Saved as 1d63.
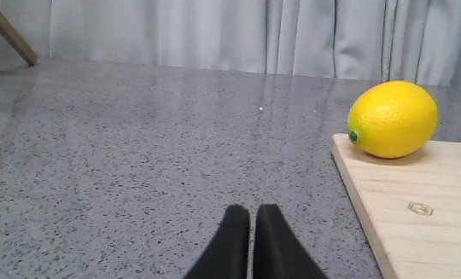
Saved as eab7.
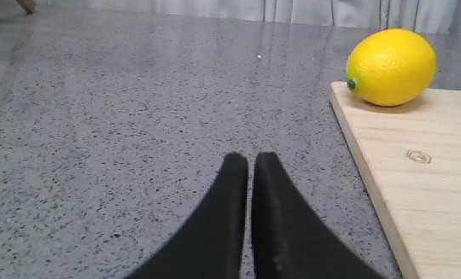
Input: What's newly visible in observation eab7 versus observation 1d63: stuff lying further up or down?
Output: Down.
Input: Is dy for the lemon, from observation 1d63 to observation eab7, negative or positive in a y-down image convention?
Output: Negative.
